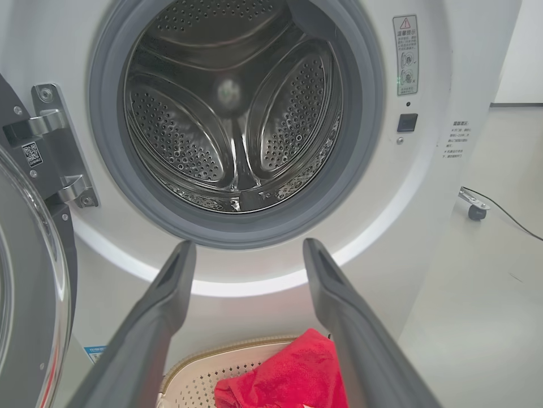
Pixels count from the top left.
Q: Please compare the surface at <353, 211> and the surface at <103, 190> and say which is nearer to the camera.
A: The surface at <103, 190>
Q: how far past the surface at <190, 234> is the surface at <469, 238>, depth-wise
(in centimeters)
A: 54.2 centimeters
Q: Please tell me the depth of the surface at <100, 242> as seen from the camera. (in centimeters)
A: 31.0 centimeters
Q: Camera-to-surface at <25, 369> range (centimeters)?
A: 18.2 centimeters
